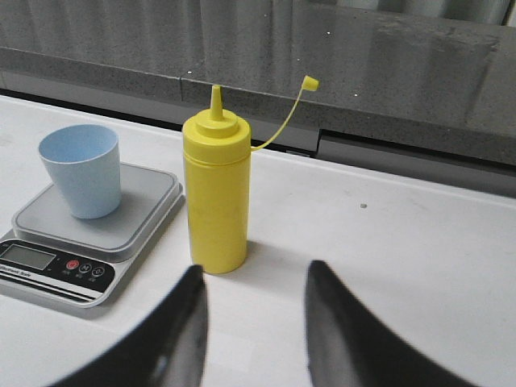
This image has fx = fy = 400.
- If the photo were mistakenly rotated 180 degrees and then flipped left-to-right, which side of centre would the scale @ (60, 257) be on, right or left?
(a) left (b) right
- a
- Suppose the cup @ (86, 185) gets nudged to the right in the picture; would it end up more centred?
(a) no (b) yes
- b
